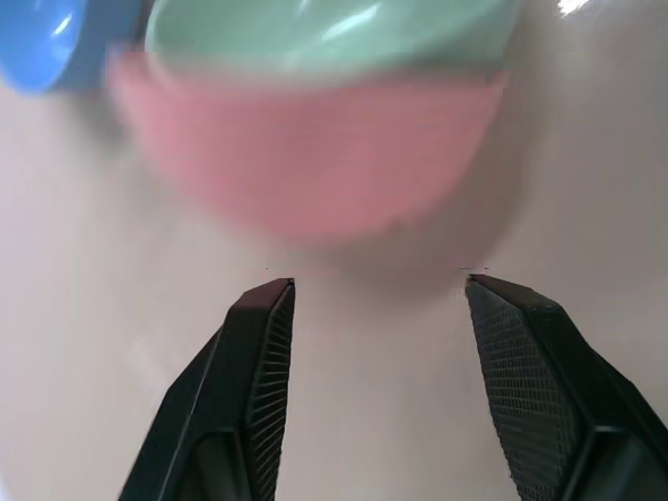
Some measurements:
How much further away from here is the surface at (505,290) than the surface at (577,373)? The surface at (505,290) is farther by 2.5 centimeters.
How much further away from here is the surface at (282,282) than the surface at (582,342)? The surface at (282,282) is farther by 2.5 centimeters.
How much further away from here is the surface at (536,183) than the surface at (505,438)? The surface at (536,183) is farther by 9.5 centimeters.
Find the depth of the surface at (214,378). 6.5 centimeters from the camera.
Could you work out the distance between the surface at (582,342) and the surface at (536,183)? It's about 12.2 centimeters.
